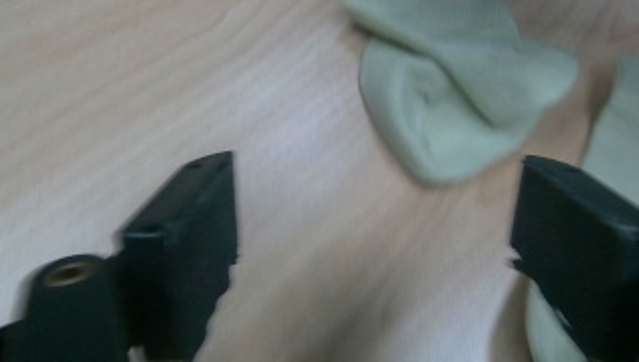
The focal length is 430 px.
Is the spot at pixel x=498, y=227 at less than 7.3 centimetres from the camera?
no

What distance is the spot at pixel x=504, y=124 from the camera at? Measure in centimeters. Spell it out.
seventeen centimetres

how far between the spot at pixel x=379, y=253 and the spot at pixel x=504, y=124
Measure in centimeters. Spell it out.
eight centimetres

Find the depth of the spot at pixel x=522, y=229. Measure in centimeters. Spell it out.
nine centimetres

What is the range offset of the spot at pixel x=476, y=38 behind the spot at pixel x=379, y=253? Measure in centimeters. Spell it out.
three centimetres

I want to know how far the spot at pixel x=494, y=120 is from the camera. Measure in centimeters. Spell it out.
seventeen centimetres

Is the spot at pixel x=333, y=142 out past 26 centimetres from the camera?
no

